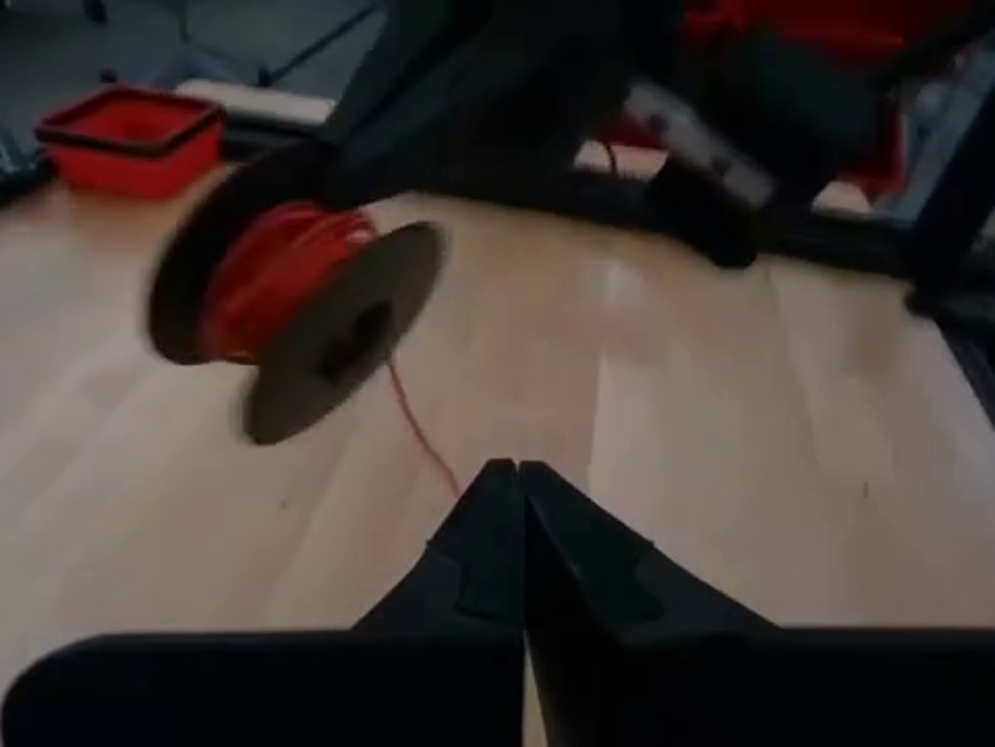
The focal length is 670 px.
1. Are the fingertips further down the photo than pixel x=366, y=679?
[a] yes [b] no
[b] no
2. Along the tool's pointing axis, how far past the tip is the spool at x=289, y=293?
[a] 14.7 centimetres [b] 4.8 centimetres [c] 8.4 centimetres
[b] 4.8 centimetres
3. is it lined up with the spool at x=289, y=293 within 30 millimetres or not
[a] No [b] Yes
[a] No
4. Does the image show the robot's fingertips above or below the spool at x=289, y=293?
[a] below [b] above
[a] below
